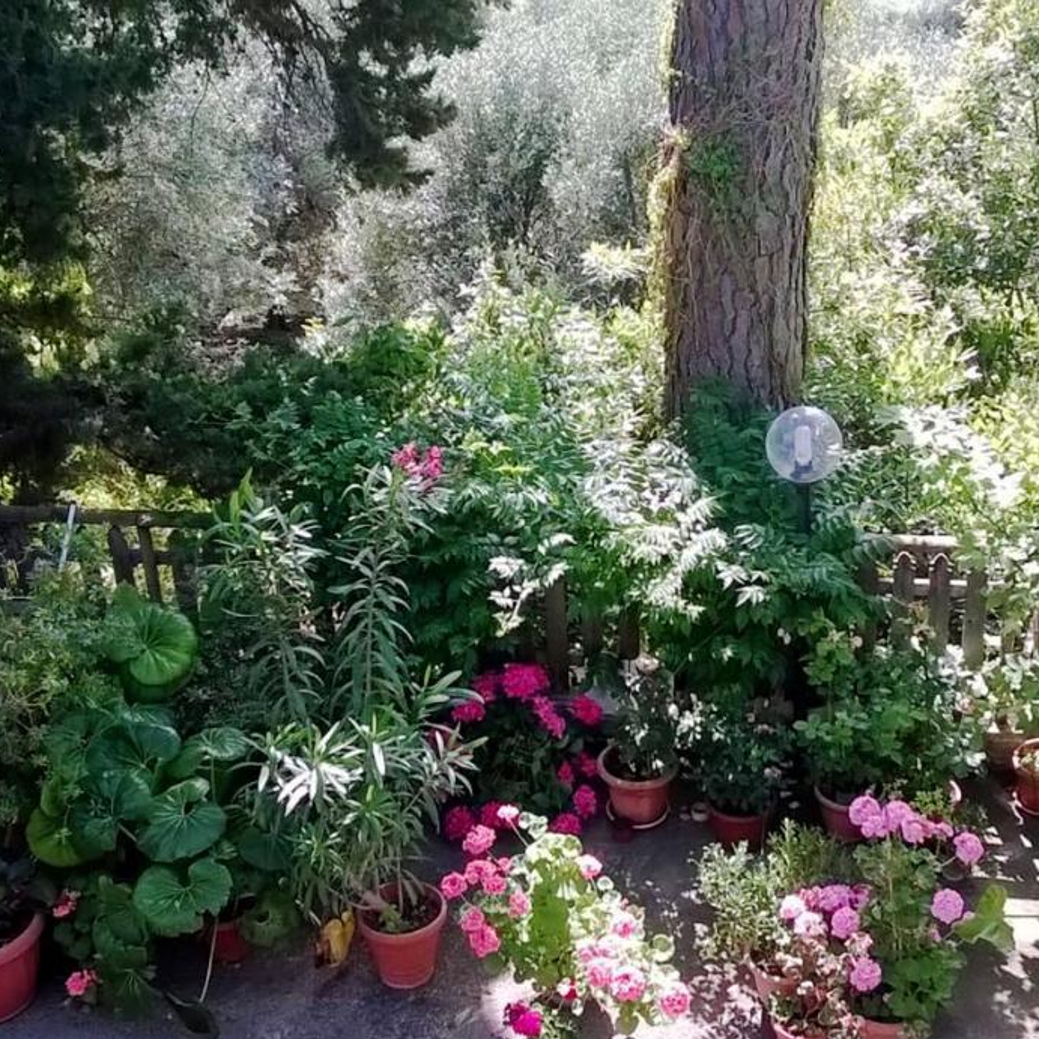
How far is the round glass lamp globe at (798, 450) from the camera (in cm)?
344.1
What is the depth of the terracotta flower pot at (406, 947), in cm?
286.9
